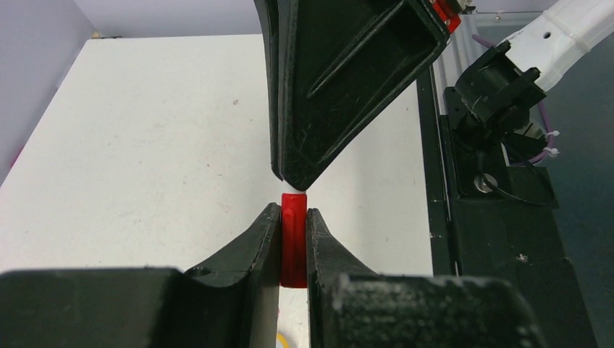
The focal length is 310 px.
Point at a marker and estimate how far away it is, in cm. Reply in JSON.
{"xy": [293, 246], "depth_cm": 12.8}
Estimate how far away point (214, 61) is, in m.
0.618
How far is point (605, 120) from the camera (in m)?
0.473
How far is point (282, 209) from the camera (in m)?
0.133
